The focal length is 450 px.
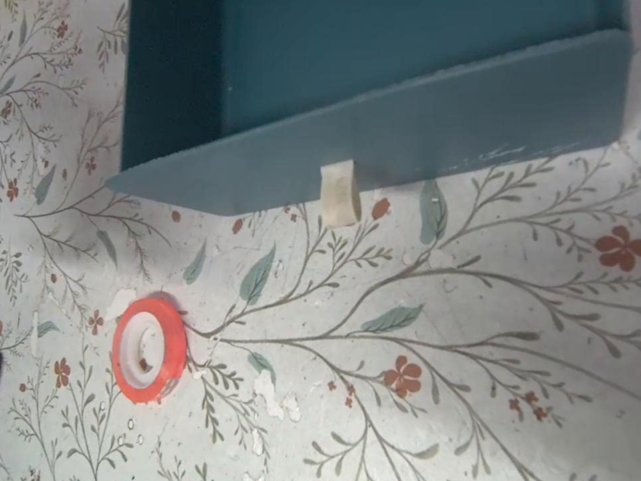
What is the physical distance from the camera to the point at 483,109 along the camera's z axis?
0.424 ft

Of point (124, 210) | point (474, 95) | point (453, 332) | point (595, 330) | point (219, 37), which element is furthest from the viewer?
point (124, 210)

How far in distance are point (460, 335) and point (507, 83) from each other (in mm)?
90

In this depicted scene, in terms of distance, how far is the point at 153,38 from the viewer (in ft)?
0.76

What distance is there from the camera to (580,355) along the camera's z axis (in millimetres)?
146

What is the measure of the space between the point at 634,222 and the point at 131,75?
0.22m

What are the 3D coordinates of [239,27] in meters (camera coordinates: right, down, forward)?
(-0.044, -0.110, 0.262)

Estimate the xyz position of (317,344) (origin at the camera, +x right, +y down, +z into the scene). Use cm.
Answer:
(-0.1, 4.5, 20.5)

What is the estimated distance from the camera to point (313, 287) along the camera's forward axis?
211 mm

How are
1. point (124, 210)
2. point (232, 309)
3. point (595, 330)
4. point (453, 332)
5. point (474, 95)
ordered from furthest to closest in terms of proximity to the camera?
point (124, 210)
point (232, 309)
point (453, 332)
point (595, 330)
point (474, 95)

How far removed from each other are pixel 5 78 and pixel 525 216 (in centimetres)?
46.9

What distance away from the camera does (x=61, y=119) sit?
366mm

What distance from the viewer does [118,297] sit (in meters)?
0.29

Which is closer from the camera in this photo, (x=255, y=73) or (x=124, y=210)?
(x=255, y=73)

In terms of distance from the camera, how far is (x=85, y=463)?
0.28m

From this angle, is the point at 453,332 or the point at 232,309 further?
the point at 232,309

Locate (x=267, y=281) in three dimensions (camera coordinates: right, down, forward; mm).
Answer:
(-26, 20, 227)

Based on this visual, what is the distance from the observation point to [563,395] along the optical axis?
147mm

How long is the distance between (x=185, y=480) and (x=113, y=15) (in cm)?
30.4

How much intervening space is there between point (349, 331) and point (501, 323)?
0.214 feet

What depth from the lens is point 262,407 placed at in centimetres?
21.6

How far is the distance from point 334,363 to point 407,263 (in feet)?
0.17

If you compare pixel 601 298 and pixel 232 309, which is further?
pixel 232 309
